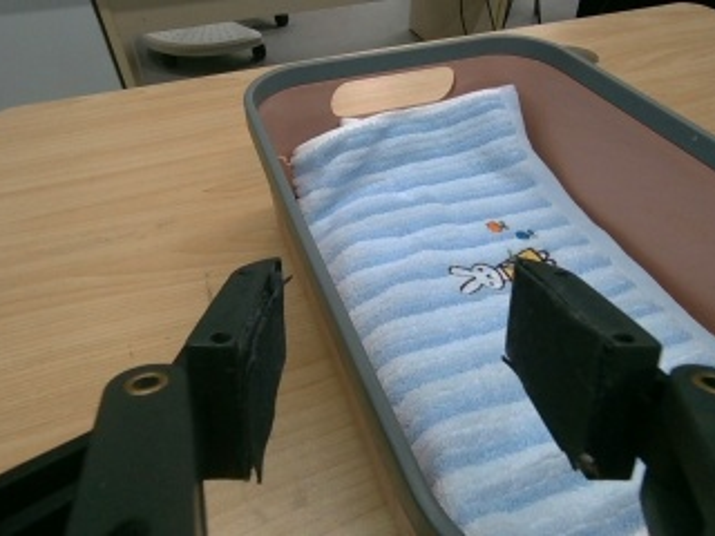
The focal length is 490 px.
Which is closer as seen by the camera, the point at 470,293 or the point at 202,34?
the point at 470,293

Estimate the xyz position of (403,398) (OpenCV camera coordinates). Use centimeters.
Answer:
(1.9, 5.4, 20.0)

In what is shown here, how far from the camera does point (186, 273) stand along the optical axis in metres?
0.281

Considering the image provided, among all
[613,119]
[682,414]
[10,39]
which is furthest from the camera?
[10,39]

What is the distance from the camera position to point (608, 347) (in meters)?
0.070

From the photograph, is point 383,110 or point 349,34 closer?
point 383,110

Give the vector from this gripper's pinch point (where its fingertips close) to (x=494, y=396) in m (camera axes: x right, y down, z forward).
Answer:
(0.051, 0.046, 0.091)

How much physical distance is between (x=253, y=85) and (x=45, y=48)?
3.959 feet

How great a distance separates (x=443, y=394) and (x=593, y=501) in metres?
0.065

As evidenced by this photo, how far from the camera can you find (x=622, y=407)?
7.2 cm

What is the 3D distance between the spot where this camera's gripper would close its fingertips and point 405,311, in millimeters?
120

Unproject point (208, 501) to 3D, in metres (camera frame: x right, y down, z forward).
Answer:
(-0.060, 0.095, 0.194)

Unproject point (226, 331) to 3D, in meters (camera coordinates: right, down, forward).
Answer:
(-0.020, 0.010, 0.074)

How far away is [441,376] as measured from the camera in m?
0.209

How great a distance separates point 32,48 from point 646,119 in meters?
1.351

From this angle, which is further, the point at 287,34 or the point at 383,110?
the point at 287,34

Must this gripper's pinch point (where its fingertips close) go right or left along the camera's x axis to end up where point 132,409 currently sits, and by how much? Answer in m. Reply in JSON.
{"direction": "left", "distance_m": 0.036}

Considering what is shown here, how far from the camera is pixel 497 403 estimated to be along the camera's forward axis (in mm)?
203

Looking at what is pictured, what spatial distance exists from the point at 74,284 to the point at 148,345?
70 mm

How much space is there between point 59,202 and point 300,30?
1908 mm

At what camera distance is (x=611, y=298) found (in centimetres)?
24.6

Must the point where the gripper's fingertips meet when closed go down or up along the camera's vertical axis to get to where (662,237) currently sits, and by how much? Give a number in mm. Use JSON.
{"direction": "up", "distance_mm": 23}

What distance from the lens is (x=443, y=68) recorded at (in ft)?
1.031

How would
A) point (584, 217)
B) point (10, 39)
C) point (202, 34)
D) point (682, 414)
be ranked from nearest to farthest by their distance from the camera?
point (682, 414)
point (584, 217)
point (10, 39)
point (202, 34)

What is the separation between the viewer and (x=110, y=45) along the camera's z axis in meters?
1.206

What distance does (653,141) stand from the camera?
24.5 cm

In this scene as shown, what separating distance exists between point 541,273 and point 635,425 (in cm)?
3.1
